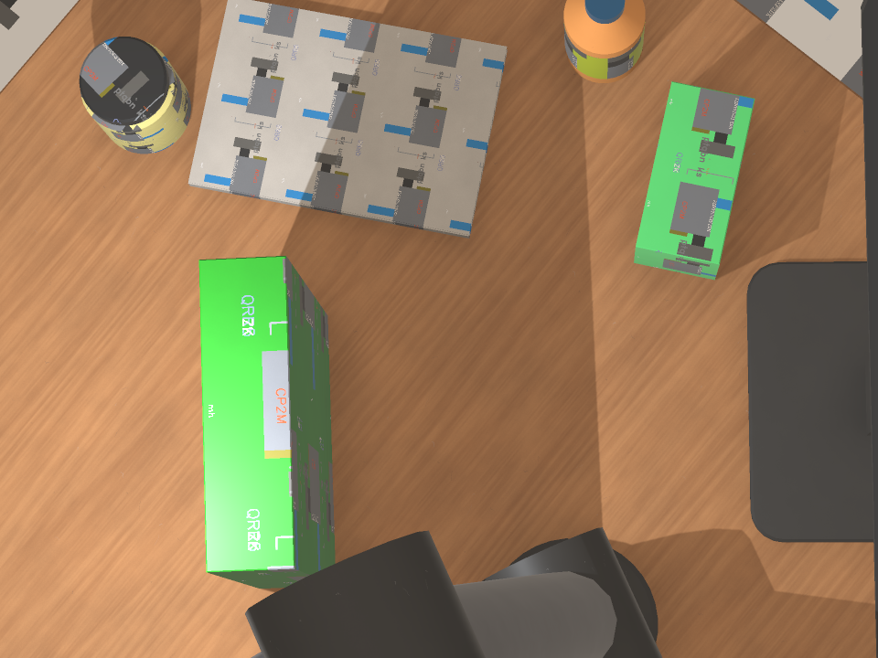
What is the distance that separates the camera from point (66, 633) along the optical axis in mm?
2003

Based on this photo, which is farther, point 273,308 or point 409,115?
point 409,115

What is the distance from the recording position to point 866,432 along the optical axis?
1.979m

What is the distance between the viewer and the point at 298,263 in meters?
2.034

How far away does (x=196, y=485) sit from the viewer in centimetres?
201.4

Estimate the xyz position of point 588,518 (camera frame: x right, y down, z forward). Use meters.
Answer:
(0.117, 0.148, 1.992)

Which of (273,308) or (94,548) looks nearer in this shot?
(273,308)

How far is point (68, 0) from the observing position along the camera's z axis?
2905mm

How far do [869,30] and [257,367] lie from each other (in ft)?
1.682

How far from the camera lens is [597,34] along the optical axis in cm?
193.3

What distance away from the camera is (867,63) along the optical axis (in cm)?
186.4

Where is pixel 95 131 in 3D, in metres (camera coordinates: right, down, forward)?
(-0.278, -0.160, 2.059)

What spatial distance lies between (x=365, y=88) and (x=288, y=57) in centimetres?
6.7

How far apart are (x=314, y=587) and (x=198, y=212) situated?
86.0cm

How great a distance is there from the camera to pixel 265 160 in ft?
6.678

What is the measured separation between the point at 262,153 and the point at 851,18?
1033 mm

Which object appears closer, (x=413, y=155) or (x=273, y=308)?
(x=273, y=308)
